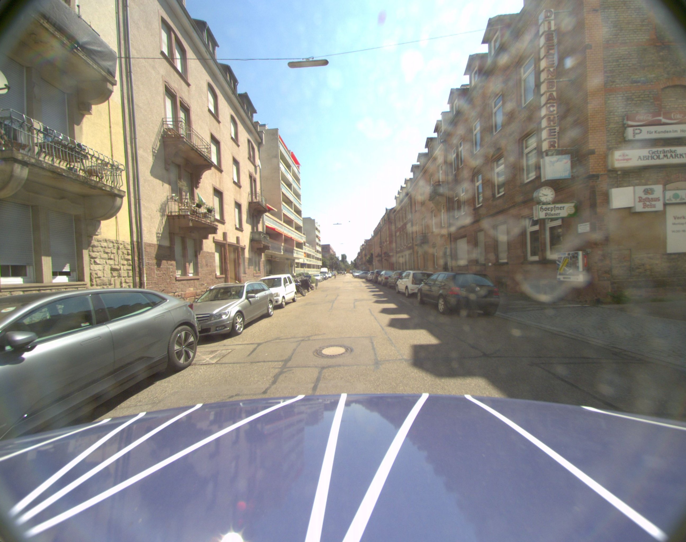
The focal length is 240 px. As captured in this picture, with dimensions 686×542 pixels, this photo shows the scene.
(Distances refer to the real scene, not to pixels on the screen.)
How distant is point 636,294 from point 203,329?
13128 mm

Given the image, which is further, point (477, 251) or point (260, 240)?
point (260, 240)

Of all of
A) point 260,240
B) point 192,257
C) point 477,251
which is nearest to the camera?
point 192,257

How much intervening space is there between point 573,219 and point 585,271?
1811 mm

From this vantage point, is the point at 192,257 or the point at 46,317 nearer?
the point at 46,317

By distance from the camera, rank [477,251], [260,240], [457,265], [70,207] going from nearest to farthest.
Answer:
[70,207] → [477,251] → [457,265] → [260,240]

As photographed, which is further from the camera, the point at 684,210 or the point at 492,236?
the point at 492,236

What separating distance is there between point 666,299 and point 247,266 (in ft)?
72.8

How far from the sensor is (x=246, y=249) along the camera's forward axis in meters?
20.1

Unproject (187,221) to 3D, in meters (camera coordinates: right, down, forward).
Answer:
(-7.13, -2.35, 10.97)

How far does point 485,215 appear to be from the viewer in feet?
46.3

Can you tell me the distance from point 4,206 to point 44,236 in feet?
2.88

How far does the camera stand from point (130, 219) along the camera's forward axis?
9.09 meters

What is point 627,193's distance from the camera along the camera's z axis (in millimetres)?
7662

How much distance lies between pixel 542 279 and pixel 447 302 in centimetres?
573

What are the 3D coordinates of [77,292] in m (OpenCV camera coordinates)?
(-7.88, 0.54, 7.10)

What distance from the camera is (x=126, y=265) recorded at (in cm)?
881

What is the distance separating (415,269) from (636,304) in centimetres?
2287

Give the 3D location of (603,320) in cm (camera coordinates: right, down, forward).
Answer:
(730, 131, 678)

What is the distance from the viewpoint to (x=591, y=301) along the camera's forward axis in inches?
314

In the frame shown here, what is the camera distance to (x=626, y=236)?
782cm

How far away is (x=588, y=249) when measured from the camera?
8.03m

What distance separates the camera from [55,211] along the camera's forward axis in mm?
6674
